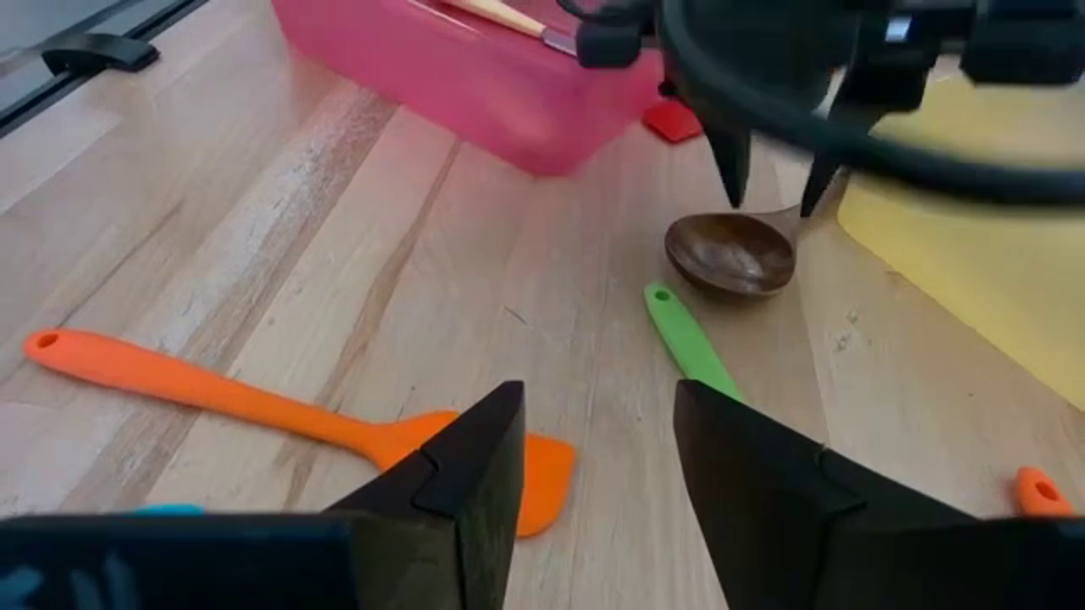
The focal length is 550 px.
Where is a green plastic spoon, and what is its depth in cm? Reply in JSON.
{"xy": [690, 346], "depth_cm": 22.8}
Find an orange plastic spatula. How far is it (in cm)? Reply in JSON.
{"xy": [255, 399], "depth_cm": 19.6}
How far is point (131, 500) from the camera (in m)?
0.17
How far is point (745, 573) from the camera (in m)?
0.08
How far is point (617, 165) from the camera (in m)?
0.32
